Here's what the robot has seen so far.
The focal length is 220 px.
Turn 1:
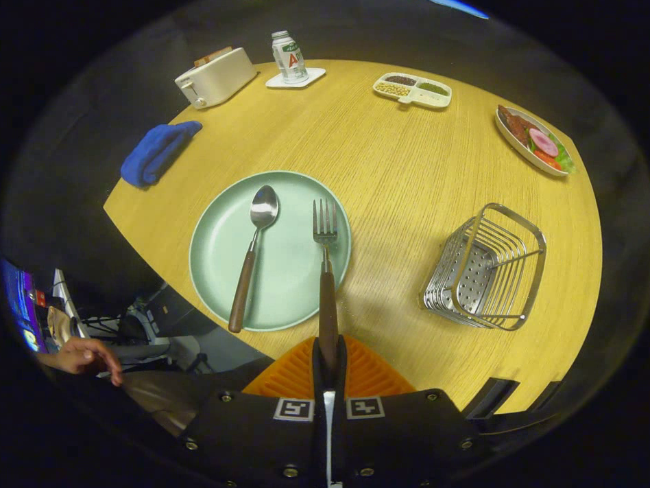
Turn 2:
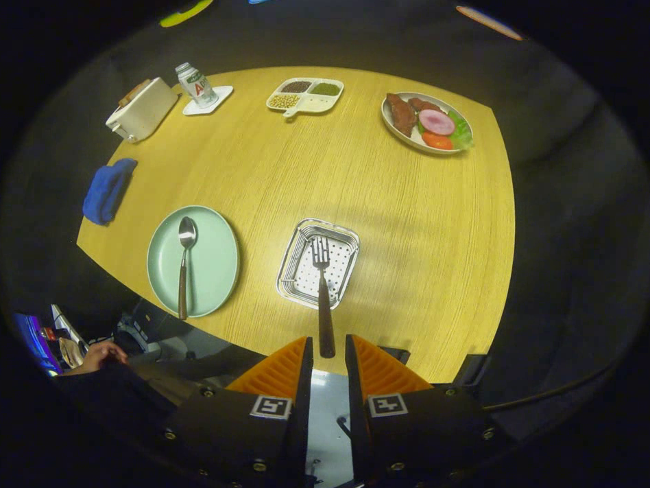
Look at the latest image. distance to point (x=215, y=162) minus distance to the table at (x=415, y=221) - 2.4 inches
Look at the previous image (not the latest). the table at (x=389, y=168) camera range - 11.2 inches
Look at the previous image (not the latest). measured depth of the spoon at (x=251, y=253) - 9.7 inches
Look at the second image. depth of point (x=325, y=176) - 14.3 inches
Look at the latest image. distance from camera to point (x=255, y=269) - 13.5 inches
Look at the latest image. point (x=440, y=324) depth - 11.7 inches
